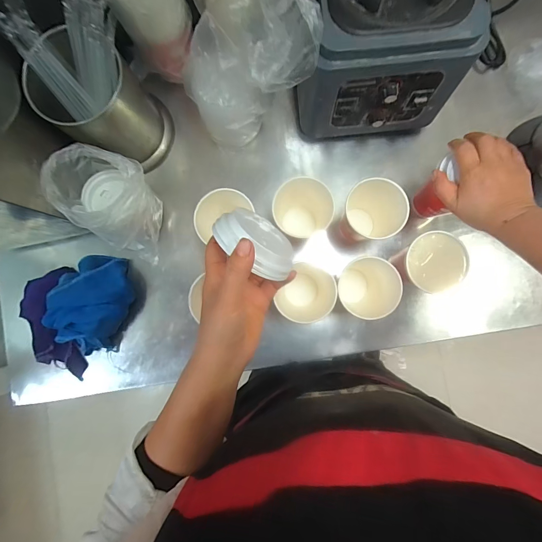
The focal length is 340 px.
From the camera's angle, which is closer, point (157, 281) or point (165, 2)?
point (165, 2)

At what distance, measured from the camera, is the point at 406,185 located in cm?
59.0

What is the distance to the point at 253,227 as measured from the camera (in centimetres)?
31.2

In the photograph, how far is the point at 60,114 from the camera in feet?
1.604

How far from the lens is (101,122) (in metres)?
0.459

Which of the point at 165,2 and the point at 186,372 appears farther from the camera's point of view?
the point at 165,2

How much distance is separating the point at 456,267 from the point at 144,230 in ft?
1.452

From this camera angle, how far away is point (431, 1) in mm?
380

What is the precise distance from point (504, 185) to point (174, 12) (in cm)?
47.9

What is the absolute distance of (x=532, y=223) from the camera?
0.380 meters

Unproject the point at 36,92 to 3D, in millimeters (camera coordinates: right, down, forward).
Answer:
(-315, -239, 453)

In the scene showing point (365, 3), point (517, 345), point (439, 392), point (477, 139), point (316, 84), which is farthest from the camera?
point (439, 392)

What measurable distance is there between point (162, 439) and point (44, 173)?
1.181 feet

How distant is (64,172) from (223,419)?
39.3 centimetres

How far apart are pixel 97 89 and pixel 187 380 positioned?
0.439 meters

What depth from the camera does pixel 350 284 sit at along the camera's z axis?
1.850 ft

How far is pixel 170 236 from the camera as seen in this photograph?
61.9cm

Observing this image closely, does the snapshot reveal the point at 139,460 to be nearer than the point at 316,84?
Yes

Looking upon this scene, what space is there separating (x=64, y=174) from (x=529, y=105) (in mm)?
739

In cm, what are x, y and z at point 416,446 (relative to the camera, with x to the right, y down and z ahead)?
(8.3, 10.0, 19.3)

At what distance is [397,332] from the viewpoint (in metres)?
0.583

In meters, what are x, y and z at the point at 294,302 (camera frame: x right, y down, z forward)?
(0.039, 0.052, 0.560)

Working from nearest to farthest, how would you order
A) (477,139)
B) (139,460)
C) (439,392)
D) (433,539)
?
(433,539) → (139,460) → (477,139) → (439,392)
